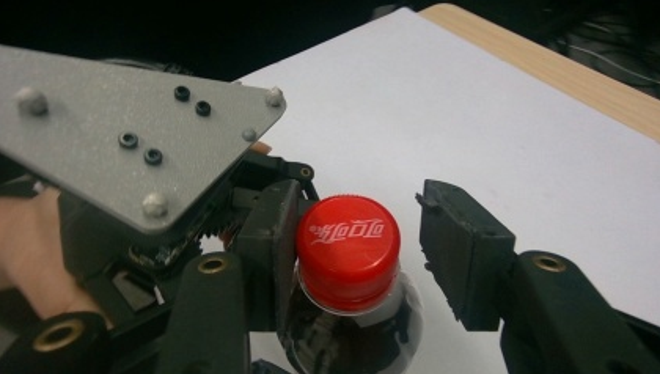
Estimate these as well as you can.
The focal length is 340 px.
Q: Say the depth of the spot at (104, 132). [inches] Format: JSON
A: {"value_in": 3.1}
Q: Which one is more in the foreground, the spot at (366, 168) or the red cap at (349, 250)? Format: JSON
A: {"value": "red cap at (349, 250)"}
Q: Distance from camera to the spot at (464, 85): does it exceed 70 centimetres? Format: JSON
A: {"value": false}
